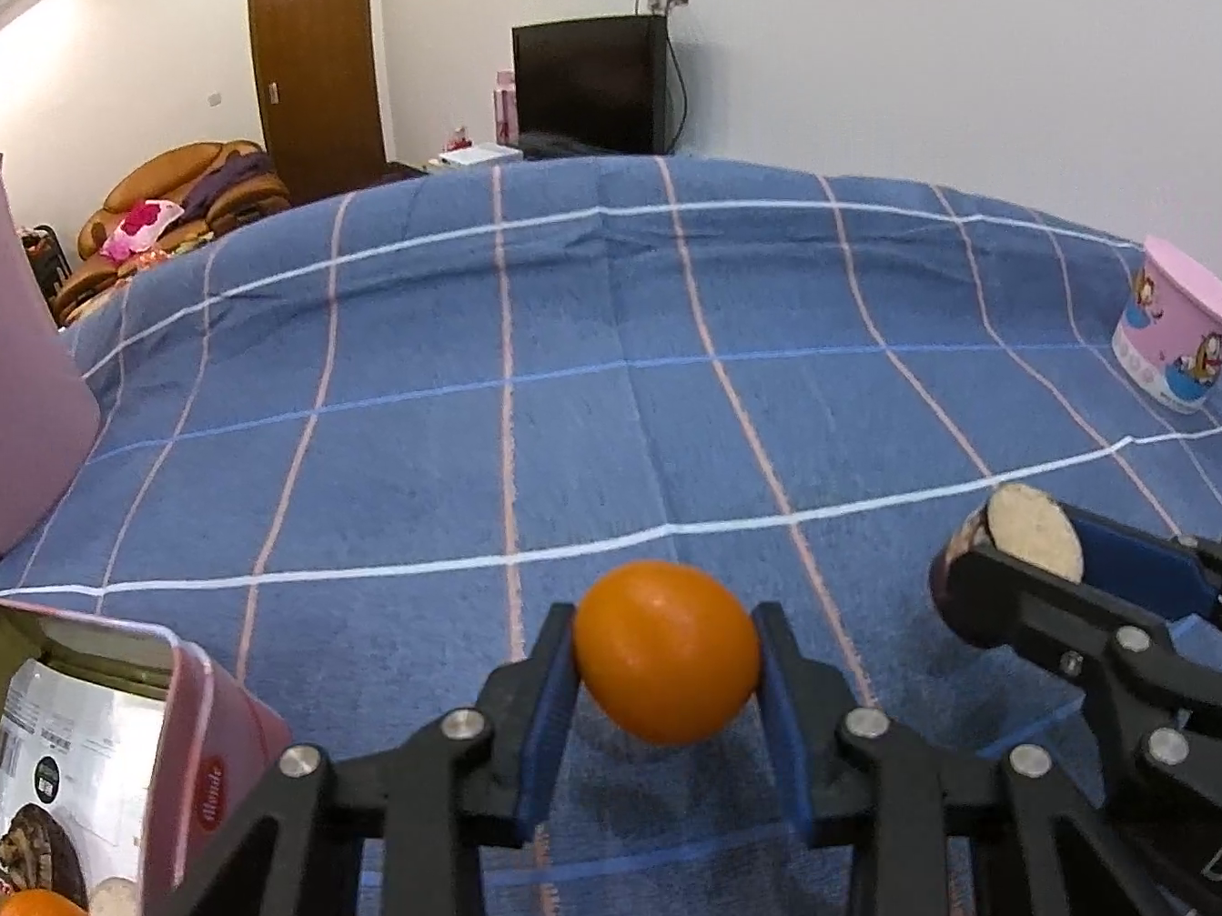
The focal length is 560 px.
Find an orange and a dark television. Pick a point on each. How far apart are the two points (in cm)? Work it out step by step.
Orange: at (668, 650), depth ≈ 9.7 cm
Dark television: at (591, 80), depth ≈ 133.2 cm
Offset in the image plane ≈ 122.9 cm
Depth offset = 133.2 − 9.7 = 123.5 cm
Total distance = √(offset in the image plane² + depth offset²) = √(122.9² + 123.5²) = 174.2 cm
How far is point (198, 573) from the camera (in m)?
0.146
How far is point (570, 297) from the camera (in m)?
0.249
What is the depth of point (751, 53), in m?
1.081
